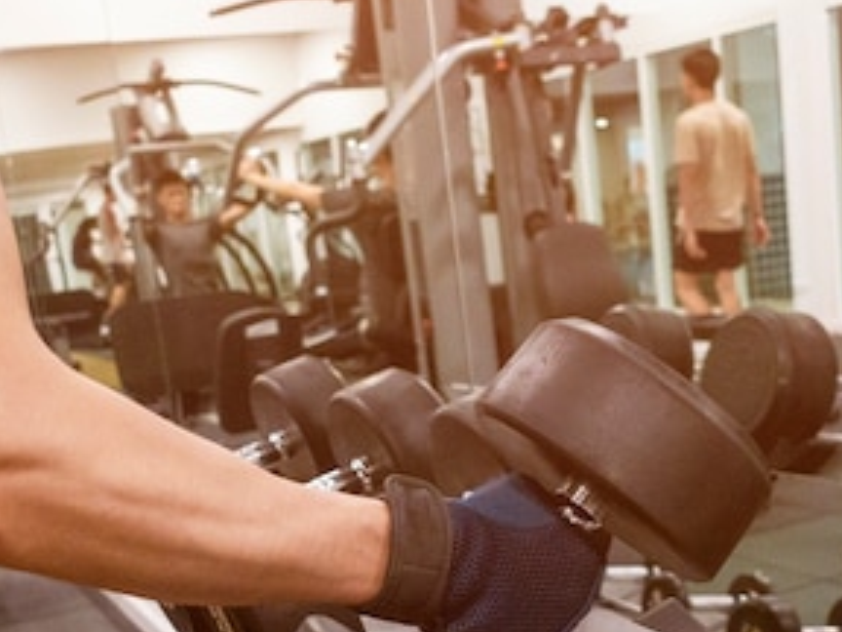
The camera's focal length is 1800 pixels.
What's the depth of the workout glove at (489,572) in this frame? Use cm. Roughly is fine. 80 centimeters
